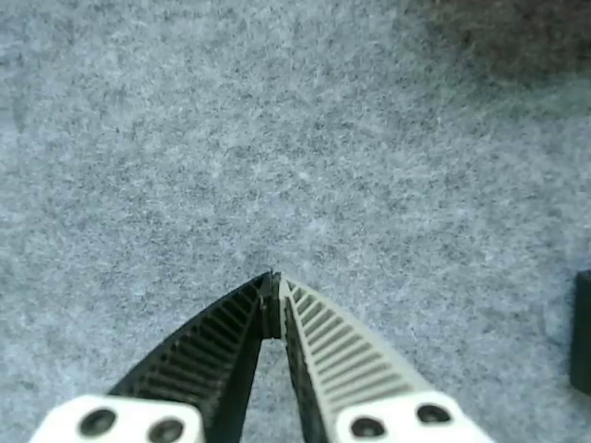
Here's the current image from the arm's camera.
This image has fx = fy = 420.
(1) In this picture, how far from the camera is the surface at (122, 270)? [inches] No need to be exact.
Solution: 5 in.
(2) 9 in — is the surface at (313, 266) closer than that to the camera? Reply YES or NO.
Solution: YES.
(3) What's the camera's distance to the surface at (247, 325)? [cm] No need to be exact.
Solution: 11 cm.
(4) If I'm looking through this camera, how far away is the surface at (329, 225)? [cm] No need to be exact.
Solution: 13 cm.
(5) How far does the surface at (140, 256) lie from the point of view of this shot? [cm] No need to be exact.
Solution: 14 cm.
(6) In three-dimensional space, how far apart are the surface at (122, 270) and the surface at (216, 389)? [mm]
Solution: 71 mm.
